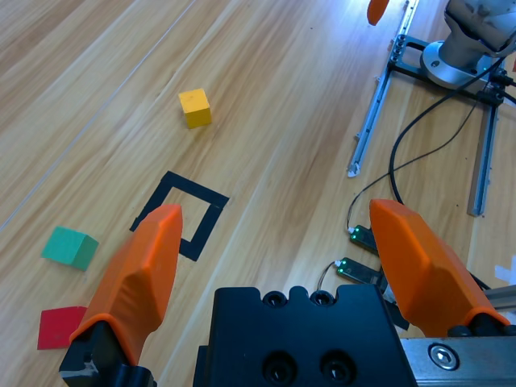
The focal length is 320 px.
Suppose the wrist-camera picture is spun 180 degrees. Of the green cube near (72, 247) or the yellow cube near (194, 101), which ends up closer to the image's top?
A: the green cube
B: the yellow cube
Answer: A
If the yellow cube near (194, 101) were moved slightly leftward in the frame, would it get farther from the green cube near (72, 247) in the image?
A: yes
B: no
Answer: B
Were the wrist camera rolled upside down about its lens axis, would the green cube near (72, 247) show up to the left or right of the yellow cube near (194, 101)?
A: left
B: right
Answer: B
